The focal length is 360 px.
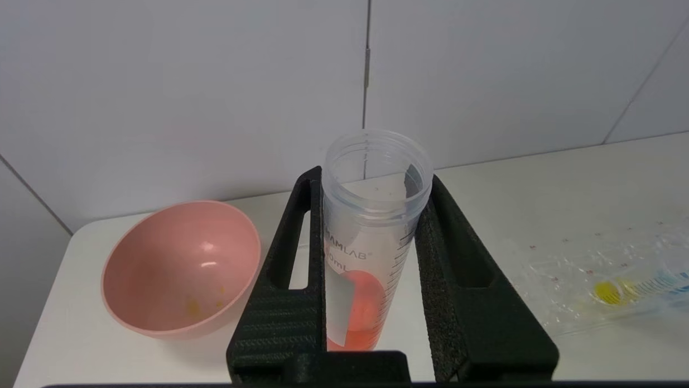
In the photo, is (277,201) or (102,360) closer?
(102,360)

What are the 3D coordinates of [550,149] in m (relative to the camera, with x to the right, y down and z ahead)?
(0.319, -0.069, 0.559)

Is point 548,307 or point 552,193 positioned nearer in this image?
point 548,307

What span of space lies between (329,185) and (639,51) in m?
0.54

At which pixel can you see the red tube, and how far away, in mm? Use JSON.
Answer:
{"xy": [369, 242], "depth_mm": 110}

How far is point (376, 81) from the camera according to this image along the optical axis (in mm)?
411

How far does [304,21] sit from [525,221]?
364 mm

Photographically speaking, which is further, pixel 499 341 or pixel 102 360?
pixel 102 360

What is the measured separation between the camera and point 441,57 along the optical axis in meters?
0.41

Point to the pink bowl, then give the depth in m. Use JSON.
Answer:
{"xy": [179, 267], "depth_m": 0.407}

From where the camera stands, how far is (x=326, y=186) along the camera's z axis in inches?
4.31

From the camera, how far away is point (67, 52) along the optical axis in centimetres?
31.9

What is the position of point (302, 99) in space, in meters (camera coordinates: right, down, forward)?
(-0.048, -0.108, 0.407)

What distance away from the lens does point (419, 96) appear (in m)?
0.44

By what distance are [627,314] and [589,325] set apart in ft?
0.16

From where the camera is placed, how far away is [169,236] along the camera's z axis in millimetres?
400

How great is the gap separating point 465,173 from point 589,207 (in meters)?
0.17

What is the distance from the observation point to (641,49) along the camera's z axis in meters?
0.46

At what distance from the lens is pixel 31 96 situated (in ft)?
1.11
